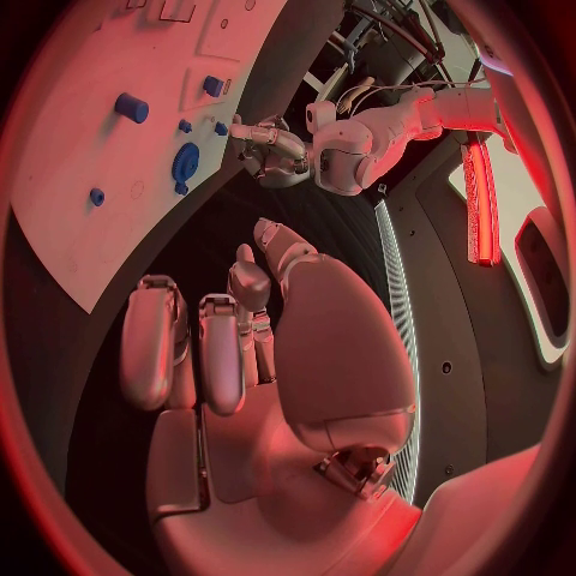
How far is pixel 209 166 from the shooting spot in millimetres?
325

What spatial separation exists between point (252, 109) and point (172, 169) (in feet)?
0.93

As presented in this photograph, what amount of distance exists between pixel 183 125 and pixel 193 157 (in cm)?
6.0

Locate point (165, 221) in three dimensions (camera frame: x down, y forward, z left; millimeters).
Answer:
(-117, 289, 262)

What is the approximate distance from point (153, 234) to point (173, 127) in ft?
0.61

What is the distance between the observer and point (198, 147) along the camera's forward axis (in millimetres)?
240

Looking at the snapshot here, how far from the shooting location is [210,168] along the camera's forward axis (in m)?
0.34

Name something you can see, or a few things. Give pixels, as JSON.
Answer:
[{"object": "dark table", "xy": [180, 276]}]

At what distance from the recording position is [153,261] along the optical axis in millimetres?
309

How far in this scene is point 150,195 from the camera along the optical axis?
0.19 meters

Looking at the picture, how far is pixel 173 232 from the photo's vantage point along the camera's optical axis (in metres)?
0.35

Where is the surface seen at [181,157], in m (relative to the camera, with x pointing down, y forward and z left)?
(-0.171, 0.202, 0.167)

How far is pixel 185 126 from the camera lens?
164mm

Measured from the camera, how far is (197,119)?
0.612 ft
